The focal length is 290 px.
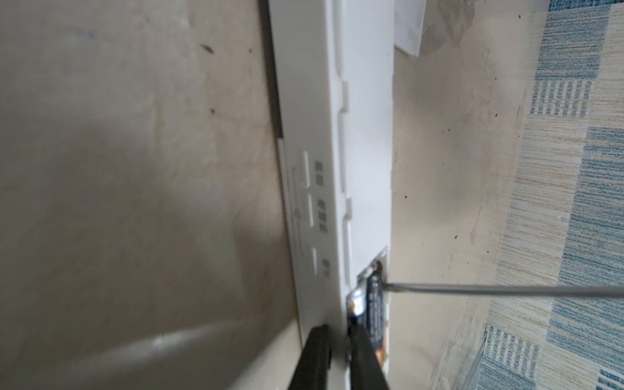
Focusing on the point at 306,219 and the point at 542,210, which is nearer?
the point at 306,219

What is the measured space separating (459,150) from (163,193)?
0.220 metres

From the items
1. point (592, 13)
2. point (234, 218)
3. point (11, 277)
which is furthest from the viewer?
point (592, 13)

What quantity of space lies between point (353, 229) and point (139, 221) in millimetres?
50

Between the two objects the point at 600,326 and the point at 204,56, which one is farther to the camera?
the point at 600,326

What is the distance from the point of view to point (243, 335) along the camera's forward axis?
0.091 metres

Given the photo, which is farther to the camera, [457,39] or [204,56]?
[457,39]

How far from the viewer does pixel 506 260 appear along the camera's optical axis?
60.1 centimetres

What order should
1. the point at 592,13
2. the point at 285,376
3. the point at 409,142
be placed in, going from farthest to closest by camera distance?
the point at 592,13 > the point at 409,142 > the point at 285,376

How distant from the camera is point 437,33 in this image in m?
0.150

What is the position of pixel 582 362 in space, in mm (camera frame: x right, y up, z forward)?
(506, -291, 526)

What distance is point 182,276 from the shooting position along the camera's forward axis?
0.072m

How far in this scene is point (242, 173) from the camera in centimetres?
7.8

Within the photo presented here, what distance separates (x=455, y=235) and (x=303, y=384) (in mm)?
229

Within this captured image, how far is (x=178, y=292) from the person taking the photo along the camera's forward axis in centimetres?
7.3

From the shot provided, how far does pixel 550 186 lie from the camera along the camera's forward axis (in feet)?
1.796

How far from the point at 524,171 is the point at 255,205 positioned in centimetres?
67.6

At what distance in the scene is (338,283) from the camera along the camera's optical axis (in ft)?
0.280

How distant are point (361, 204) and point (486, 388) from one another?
778 millimetres

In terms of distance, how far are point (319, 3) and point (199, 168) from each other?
43mm

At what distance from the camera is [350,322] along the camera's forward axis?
0.300 feet

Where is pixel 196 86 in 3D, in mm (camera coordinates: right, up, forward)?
(-24, 22, 64)

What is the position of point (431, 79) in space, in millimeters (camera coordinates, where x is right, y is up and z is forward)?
(68, 61, 157)
